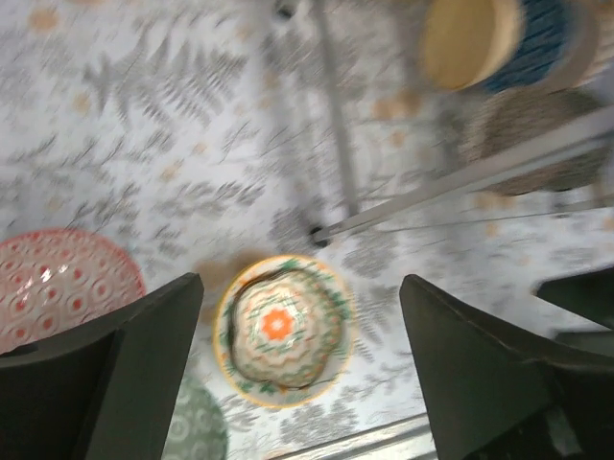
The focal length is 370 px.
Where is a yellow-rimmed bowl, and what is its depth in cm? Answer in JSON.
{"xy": [263, 393], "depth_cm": 29.8}
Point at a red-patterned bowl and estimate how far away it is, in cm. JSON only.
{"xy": [64, 278], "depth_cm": 30.0}
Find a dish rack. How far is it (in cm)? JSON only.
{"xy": [582, 134], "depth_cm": 13.5}
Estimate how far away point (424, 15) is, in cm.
49.4
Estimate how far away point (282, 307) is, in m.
0.34
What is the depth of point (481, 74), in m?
0.38
